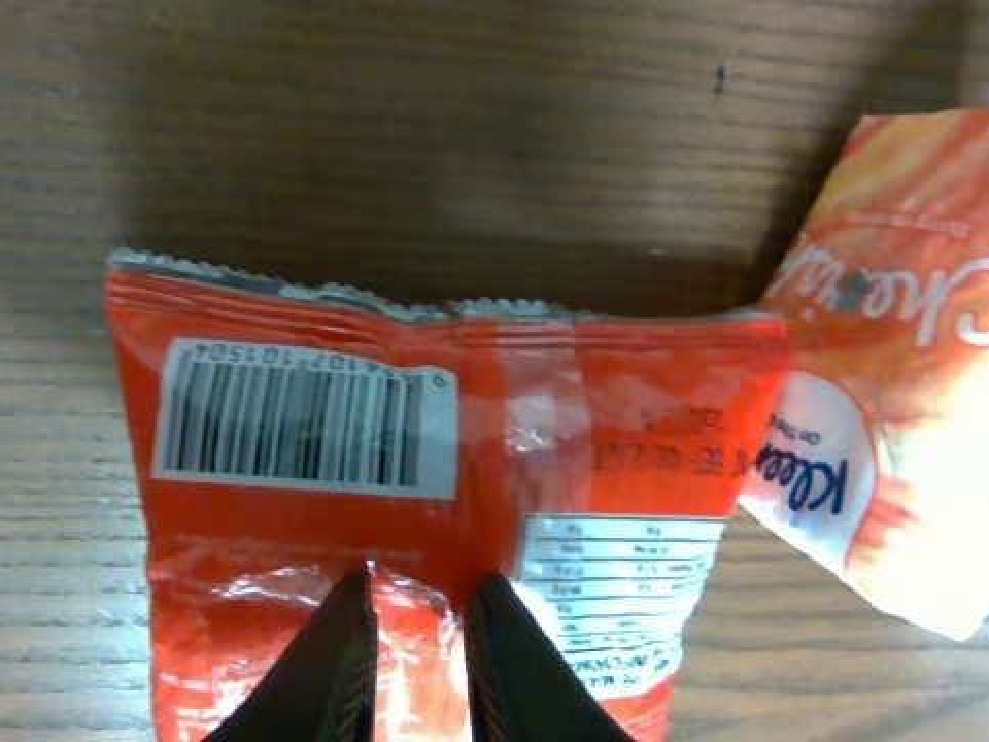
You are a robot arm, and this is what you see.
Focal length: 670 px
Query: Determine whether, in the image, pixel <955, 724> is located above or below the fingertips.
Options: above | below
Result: below
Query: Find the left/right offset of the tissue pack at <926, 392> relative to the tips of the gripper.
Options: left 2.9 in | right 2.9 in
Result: right 2.9 in
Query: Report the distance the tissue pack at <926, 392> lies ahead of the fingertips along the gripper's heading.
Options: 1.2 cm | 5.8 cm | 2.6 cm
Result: 1.2 cm
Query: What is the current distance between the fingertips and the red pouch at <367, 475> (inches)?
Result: 0.8 in
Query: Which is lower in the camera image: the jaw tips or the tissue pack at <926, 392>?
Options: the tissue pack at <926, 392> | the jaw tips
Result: the jaw tips
